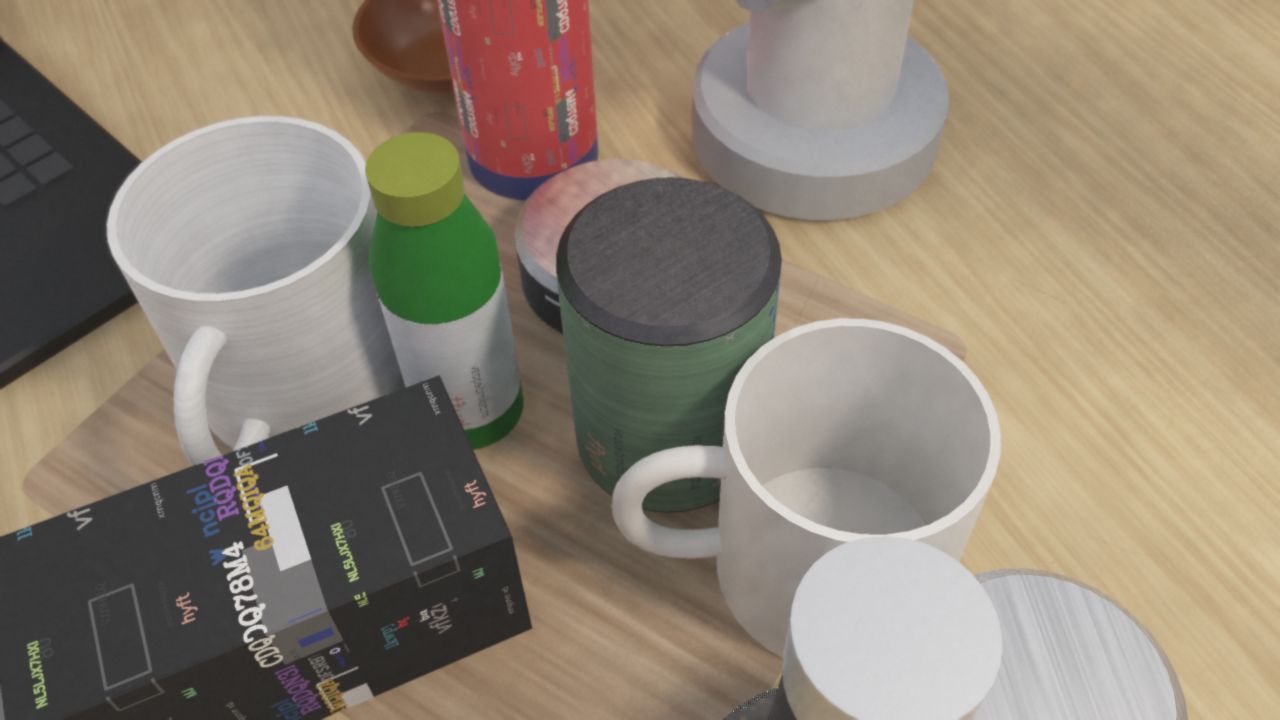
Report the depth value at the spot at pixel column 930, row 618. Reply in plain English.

The estimated depth of the spot at pixel column 930, row 618 from the camera is 0.17m.

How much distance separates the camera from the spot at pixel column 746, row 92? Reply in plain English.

The camera is separated from the spot at pixel column 746, row 92 by 0.54m.

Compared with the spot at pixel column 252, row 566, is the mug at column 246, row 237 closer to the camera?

No.

